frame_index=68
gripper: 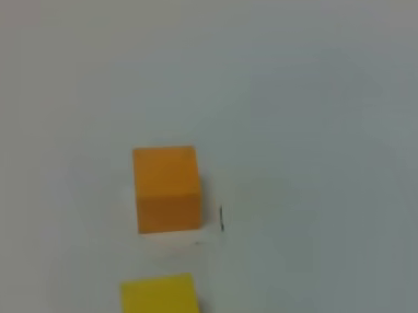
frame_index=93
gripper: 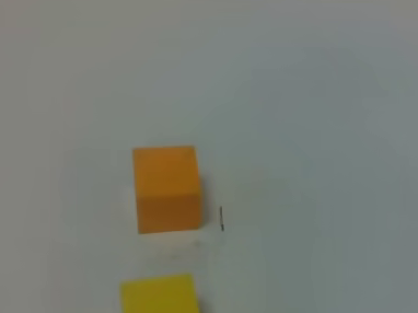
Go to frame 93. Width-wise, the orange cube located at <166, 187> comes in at 4.1 centimetres.
